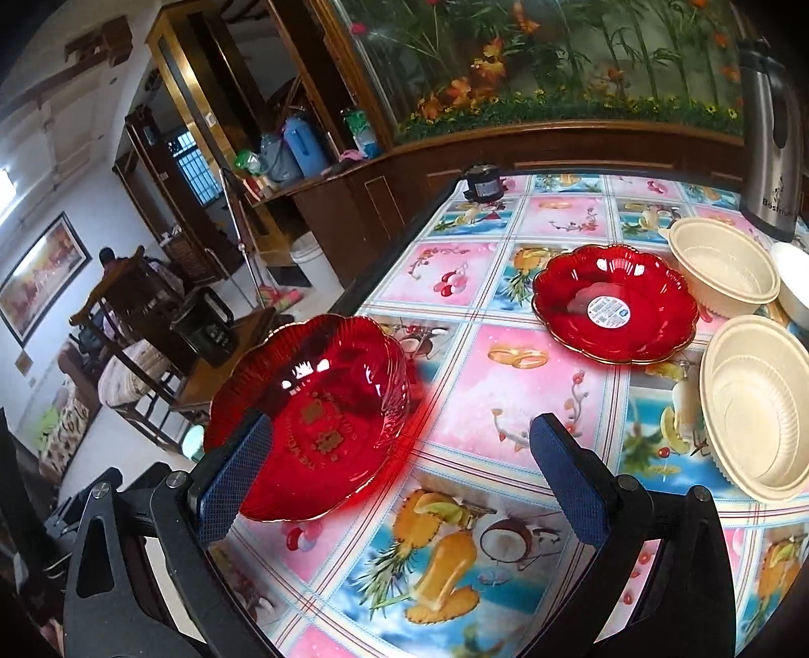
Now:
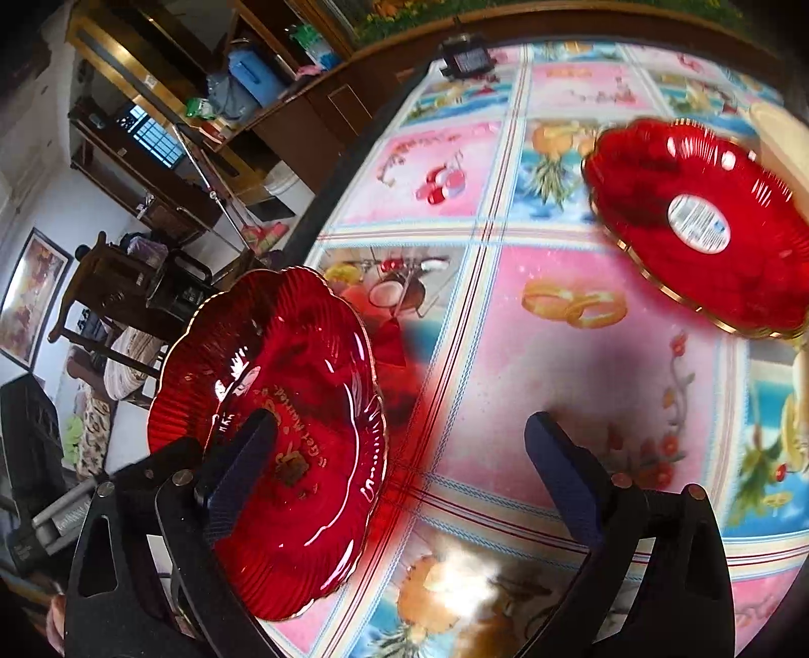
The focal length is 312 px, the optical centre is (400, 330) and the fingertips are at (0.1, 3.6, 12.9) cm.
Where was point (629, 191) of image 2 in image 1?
[564, 294]
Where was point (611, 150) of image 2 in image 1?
[558, 268]
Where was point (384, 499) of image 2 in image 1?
[394, 456]
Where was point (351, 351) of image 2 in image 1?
[388, 369]
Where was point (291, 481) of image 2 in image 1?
[327, 449]
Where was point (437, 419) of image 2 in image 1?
[432, 412]
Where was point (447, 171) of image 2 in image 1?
[456, 275]
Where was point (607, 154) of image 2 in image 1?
[554, 271]
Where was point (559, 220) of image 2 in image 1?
[517, 312]
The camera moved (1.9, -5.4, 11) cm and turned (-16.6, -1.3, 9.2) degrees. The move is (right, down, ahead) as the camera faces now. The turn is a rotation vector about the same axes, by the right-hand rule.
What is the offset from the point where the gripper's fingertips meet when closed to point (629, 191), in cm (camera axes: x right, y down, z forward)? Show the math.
Same point in image 1: (564, 294)
Lens distortion: too large to triangulate
Estimated depth ≈ 13.0 cm
Right of the camera ≈ 13.2 cm
Down from the camera ≈ -8.0 cm
From the fingertips = (right, down, depth) − fingertips = (13.2, -8.0, 13.0) − (0.1, 3.6, 12.9) = (13.1, -11.6, 0.1) cm
Is that point where the fingertips would close? no
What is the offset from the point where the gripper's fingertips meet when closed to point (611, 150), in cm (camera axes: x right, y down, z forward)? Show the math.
Same point in image 1: (558, 268)
Lens distortion: too large to triangulate
Estimated depth ≈ 12.9 cm
Right of the camera ≈ 12.4 cm
Down from the camera ≈ -10.6 cm
From the fingertips = (right, down, depth) − fingertips = (12.4, -10.6, 12.9) − (0.1, 3.6, 12.9) = (12.3, -14.2, 0.0) cm
Is that point where the fingertips would close? no
